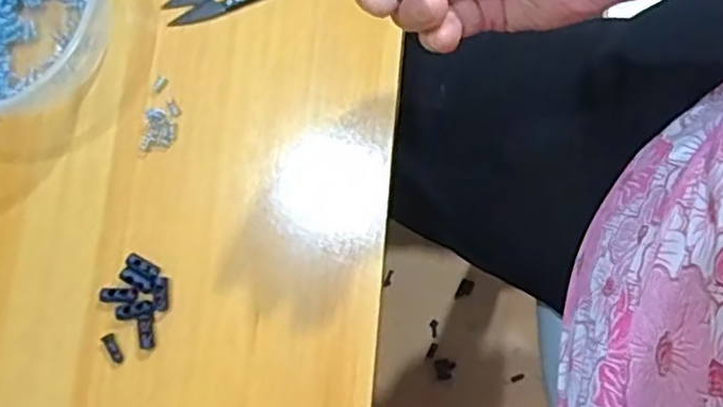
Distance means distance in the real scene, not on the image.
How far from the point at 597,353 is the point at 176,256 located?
23.7 centimetres

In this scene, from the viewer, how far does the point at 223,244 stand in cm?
41.4

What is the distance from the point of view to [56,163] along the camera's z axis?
432mm

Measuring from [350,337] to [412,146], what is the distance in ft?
0.432

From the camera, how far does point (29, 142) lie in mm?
436

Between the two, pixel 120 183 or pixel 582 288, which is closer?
pixel 582 288

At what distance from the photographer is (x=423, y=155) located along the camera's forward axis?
45.8 centimetres

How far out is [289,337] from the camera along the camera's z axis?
0.403 metres

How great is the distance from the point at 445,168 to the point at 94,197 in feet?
0.699

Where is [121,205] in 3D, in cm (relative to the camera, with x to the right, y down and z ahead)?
(-13.7, 0.0, 42.2)

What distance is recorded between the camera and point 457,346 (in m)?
0.870

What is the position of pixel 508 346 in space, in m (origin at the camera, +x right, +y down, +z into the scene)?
(0.180, 0.175, 0.847)

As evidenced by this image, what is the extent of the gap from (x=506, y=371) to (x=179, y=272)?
21.49 inches

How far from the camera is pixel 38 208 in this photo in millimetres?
430

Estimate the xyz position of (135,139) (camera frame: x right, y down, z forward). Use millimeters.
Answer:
(-131, -38, 427)

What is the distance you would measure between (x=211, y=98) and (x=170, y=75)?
0.028 m

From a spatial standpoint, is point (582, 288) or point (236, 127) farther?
point (236, 127)

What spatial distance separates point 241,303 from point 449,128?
16.8cm

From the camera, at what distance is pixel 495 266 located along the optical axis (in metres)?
0.475

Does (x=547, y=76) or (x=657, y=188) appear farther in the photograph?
(x=547, y=76)

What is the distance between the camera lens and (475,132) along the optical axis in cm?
44.7
